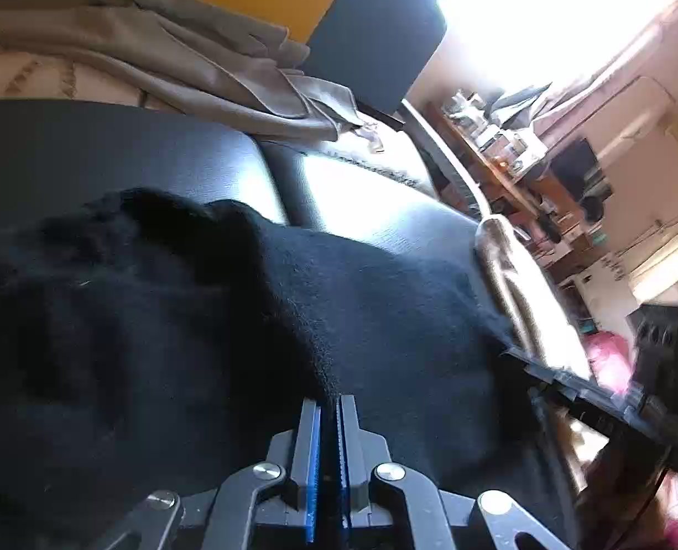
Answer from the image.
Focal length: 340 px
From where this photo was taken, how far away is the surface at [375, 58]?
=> The surface at [375, 58] sits about 78.2 centimeters away.
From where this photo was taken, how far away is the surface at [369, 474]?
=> The surface at [369, 474] sits about 7.7 centimeters away.
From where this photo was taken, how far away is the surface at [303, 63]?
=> The surface at [303, 63] sits about 70.0 centimeters away.
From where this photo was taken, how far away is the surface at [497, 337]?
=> The surface at [497, 337] sits about 23.2 centimeters away.
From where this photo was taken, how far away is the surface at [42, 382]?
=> The surface at [42, 382] sits about 7.7 centimeters away.
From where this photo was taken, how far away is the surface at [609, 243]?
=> The surface at [609, 243] sits about 224.7 centimeters away.
